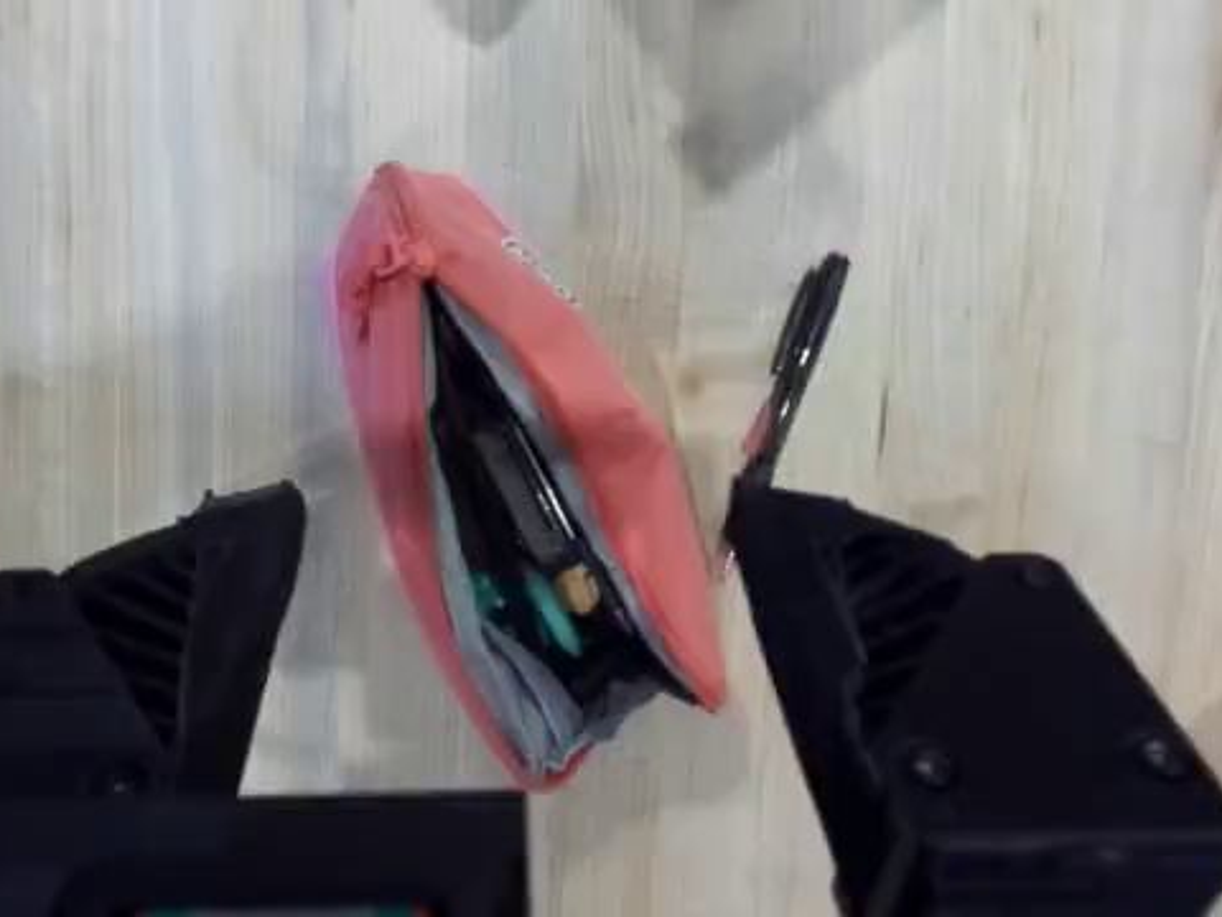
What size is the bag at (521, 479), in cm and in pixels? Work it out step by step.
True size: about 22.1 cm
Opposite edges: (382, 166), (625, 713)
Apparent size = sqrt((625 - 382)^2 + (713 - 166)^2) = 599 px
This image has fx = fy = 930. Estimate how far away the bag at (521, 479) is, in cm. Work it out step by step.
Depth = focal length * true size / apparent size = 930 * 22.1 / 599 = 34.3 cm
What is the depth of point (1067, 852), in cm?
11.6
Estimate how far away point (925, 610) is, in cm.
16.3
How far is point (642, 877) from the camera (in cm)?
40.9
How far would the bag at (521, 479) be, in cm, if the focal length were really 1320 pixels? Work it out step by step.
Depth = focal length * true size / apparent size = 1320 * 22.1 / 599 = 48.7 cm
